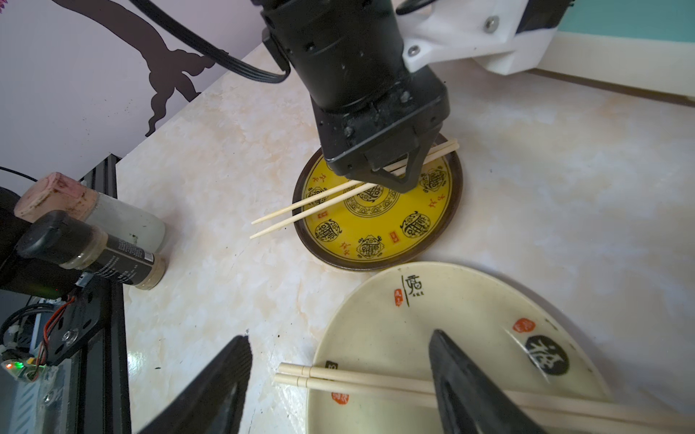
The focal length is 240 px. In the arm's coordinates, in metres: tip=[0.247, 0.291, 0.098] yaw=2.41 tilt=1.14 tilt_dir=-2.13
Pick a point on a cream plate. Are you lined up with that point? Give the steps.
Cream plate: pixel (418, 297)
Going straight down, the gripper lands at: (382, 369)
Offset right in the image ≈ 0.030 m
Offset up in the image ≈ 0.039 m
Image right, in the arm's axes = (cos(yaw), sin(yaw)) = (cos(2.41), sin(2.41)) = (-0.744, 0.668)
Image up, in the arm's axes = (-sin(yaw), cos(yaw)) = (-0.668, -0.744)
Move = offset right * image right + offset up * image up = 0.030 * (-0.744, 0.668) + 0.039 * (-0.668, -0.744) = (-0.048, -0.009) m
Target = tip + move = (0.247, 0.291) + (-0.048, -0.009) = (0.199, 0.282) m
Length of the move = sqrt((-0.048)^2 + (-0.009)^2) = 0.049 m
Lined up (within 0.02 m)? 0.049 >= 0.02, so no
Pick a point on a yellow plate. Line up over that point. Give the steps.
Yellow plate: pixel (370, 232)
Going straight down, the gripper lands at: (382, 369)
Offset right in the image ≈ 0.000 m
Offset up in the image ≈ 0.093 m
Image right, in the arm's axes = (cos(yaw), sin(yaw)) = (cos(2.41), sin(2.41)) = (-0.744, 0.668)
Image up, in the arm's axes = (-sin(yaw), cos(yaw)) = (-0.668, -0.744)
Move = offset right * image right + offset up * image up = 0.000 * (-0.744, 0.668) + 0.093 * (-0.668, -0.744) = (-0.062, -0.069) m
Target = tip + move = (0.247, 0.291) + (-0.062, -0.069) = (0.185, 0.222) m
Length of the move = sqrt((-0.062)^2 + (-0.069)^2) = 0.093 m
Already lined up (within 0.02 m)? 0.093 >= 0.02, so no
